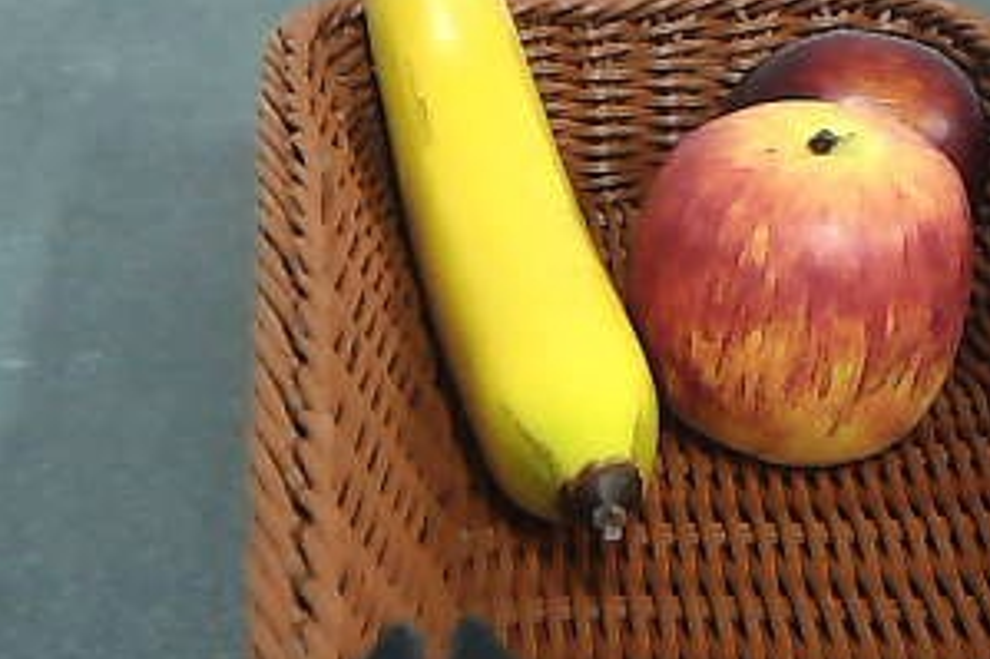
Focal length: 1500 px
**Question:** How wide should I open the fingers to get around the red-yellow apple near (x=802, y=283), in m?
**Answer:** 0.068 meters

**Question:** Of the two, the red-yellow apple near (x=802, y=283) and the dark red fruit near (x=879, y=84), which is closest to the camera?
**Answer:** the red-yellow apple

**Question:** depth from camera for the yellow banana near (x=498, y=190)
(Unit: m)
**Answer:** 0.332 meters

